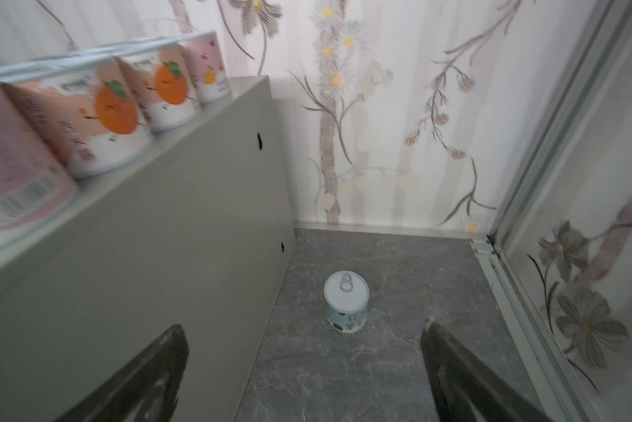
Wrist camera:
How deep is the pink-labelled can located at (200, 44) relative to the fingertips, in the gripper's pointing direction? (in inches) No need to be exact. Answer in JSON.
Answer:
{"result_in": 10}
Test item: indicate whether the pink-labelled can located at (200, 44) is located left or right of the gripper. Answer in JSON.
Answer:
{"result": "left"}
